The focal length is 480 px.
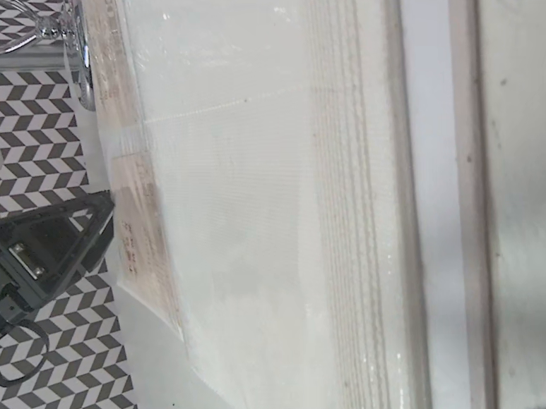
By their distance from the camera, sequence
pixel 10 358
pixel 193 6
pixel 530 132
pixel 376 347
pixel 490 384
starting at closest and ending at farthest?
pixel 530 132
pixel 490 384
pixel 376 347
pixel 193 6
pixel 10 358

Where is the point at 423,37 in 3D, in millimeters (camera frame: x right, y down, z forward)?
(30, -31, 90)

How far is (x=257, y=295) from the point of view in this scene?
0.179 meters

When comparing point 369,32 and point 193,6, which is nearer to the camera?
point 369,32

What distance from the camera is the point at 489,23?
0.253 feet

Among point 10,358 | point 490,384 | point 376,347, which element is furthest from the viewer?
point 10,358

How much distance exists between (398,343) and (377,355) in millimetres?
10

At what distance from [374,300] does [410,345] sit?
0.54 inches

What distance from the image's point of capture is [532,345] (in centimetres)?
8.5

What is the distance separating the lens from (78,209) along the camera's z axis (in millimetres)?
437

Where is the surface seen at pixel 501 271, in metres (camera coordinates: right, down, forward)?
(0.045, 0.012, 0.088)

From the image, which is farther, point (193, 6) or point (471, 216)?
point (193, 6)

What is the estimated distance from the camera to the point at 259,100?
14.6 centimetres

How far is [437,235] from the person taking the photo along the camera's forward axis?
9.9cm

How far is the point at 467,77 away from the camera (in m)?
0.084

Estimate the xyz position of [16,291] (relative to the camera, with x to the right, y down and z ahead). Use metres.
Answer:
(-0.189, 0.061, 0.390)

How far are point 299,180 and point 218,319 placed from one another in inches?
4.39

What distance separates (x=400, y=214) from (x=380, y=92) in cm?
2.6

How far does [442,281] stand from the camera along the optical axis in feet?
0.330

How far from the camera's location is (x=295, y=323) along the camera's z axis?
0.513 ft

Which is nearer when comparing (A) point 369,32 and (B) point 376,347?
(A) point 369,32

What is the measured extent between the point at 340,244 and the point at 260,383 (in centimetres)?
9.1
